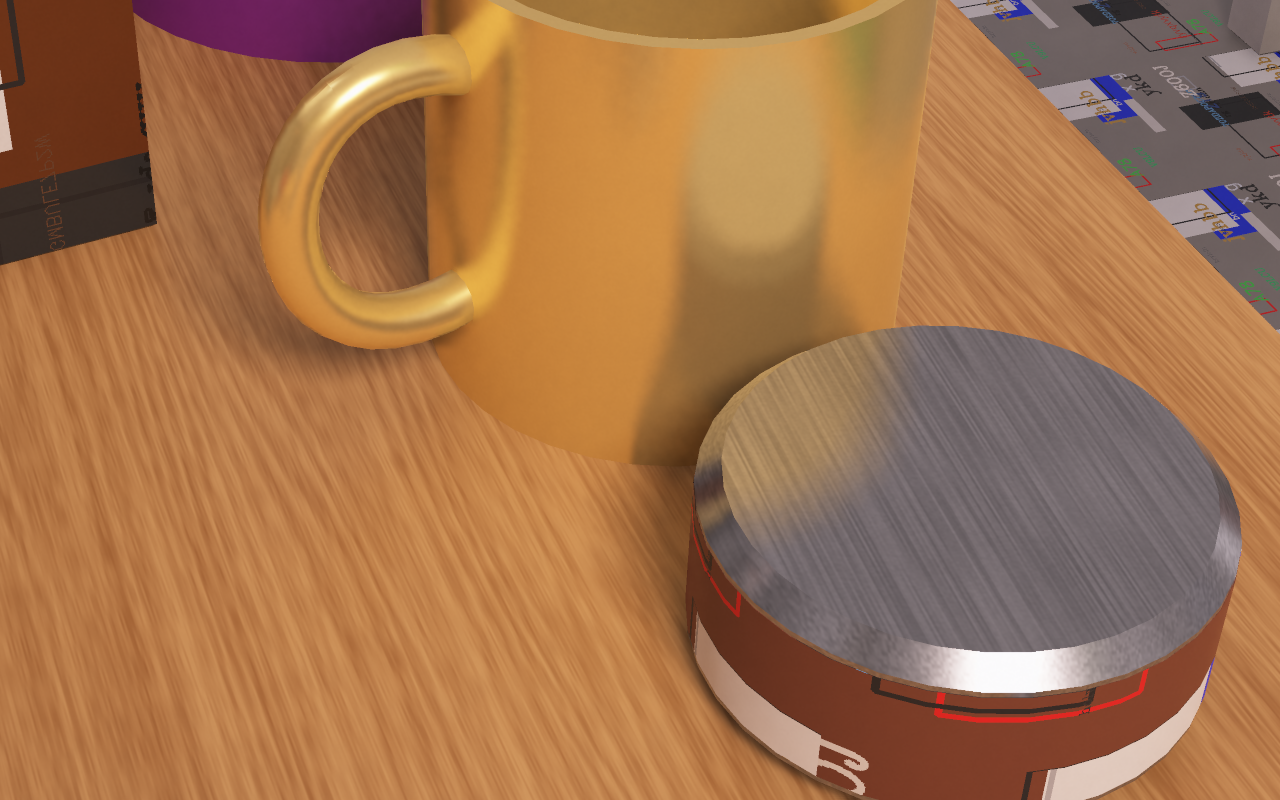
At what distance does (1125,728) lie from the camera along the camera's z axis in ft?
1.14

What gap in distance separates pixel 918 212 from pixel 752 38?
0.405 ft

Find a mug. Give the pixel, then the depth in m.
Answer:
(624, 201), 0.382 m

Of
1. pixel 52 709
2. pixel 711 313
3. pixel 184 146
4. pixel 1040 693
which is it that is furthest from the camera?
pixel 184 146

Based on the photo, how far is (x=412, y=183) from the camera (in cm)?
48.3

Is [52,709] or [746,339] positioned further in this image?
[746,339]

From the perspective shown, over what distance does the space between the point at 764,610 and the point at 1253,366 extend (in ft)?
0.48

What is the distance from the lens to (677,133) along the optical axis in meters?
0.37

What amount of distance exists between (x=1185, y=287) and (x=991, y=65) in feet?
0.29

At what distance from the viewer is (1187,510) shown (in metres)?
0.36

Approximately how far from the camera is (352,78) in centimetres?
37.5

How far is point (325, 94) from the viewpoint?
37.5 centimetres

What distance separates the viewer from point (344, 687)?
37.2 centimetres

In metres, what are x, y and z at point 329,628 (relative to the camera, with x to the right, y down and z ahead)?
(-0.051, 0.037, 0.382)

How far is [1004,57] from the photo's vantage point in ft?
1.74

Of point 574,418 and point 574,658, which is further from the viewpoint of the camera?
point 574,418

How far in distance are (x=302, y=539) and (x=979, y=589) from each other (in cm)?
12.0

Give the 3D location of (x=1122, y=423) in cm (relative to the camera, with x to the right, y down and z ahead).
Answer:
(7.7, 0.4, 37.5)
